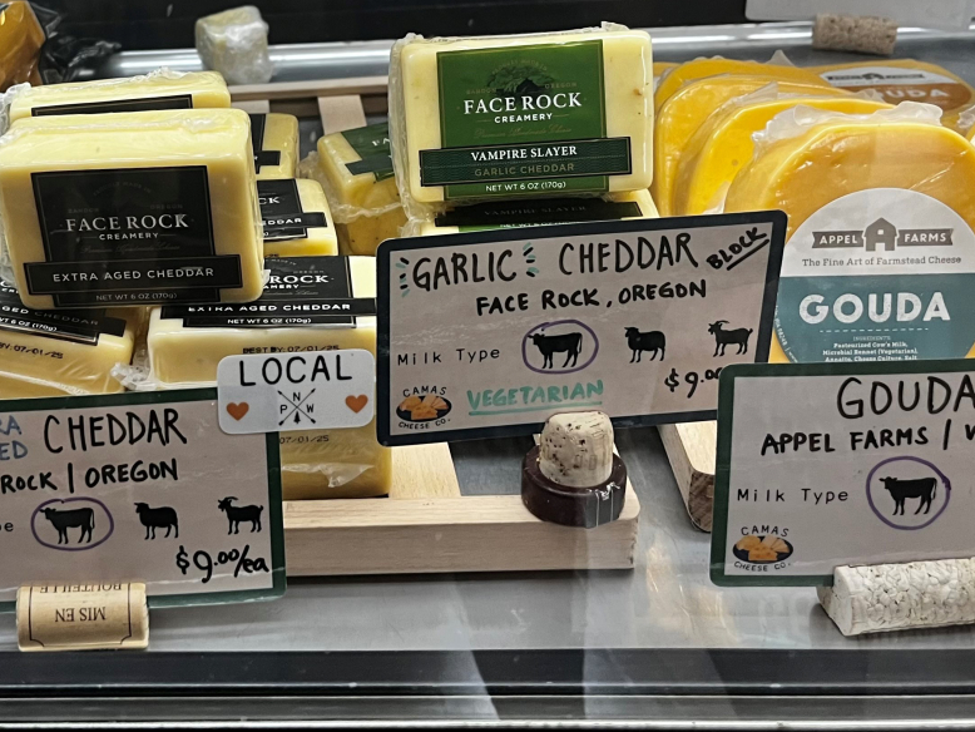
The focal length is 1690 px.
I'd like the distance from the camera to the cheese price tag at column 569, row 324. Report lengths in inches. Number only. 23.0
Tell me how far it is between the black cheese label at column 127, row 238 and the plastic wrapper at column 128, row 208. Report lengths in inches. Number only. 0.4
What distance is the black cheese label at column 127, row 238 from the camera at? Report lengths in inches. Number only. 23.4
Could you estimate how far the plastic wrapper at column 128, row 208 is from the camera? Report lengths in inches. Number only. 23.2
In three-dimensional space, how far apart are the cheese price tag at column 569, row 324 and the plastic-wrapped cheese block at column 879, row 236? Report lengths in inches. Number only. 5.4
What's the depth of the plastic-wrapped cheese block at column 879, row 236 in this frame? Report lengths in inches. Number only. 25.3
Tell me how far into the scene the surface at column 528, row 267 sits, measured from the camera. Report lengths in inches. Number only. 22.6
